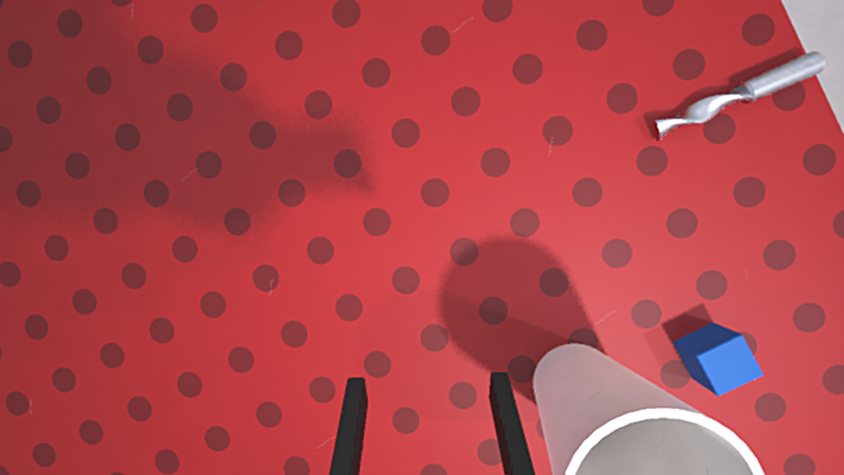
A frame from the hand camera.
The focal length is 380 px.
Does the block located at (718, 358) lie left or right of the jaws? Right.
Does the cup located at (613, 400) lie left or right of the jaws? Right.
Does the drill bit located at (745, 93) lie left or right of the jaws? Right.
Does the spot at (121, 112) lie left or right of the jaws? Left.
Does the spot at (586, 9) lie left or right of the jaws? Right.
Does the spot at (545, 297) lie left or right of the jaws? Right.
